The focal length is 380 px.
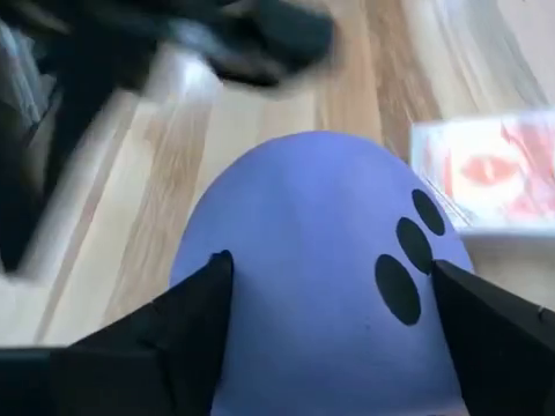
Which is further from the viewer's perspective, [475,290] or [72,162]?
[72,162]

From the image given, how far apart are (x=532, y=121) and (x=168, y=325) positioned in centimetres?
16.3

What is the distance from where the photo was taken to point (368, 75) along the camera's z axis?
0.235 metres

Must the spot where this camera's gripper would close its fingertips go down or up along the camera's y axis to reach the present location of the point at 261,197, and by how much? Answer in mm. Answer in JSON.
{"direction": "up", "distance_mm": 22}

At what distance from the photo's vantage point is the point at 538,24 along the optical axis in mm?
203

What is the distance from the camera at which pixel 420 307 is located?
0.288 ft

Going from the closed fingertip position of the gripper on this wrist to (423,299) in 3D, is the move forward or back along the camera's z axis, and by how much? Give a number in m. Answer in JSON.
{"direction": "back", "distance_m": 0.019}

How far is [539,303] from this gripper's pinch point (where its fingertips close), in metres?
0.087

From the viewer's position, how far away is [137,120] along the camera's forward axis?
31.4cm

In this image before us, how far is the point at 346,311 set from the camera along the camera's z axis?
83 mm

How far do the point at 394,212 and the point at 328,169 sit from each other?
2.1cm

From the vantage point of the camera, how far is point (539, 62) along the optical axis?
18.9 centimetres

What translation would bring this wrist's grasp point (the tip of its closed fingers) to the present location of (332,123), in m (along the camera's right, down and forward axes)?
(0.017, -0.070, 0.117)

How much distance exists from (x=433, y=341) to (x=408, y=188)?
0.142 feet

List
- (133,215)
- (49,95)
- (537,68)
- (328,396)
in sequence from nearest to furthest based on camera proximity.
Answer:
1. (328,396)
2. (49,95)
3. (537,68)
4. (133,215)

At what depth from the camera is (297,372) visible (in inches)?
3.20

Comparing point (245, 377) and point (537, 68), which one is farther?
point (537, 68)

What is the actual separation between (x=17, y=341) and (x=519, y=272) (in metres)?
0.272

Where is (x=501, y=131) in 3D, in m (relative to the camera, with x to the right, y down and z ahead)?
(0.096, -0.033, 0.156)

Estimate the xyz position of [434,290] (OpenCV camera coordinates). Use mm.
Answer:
(42, 22, 97)

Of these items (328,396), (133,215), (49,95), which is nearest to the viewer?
(328,396)

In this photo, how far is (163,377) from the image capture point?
0.062 meters

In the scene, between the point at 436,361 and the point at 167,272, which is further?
the point at 167,272

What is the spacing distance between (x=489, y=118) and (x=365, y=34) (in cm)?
13.0

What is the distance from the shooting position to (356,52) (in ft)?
0.825

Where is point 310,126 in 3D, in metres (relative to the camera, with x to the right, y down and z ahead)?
(0.021, -0.050, 0.231)

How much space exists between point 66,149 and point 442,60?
0.203m
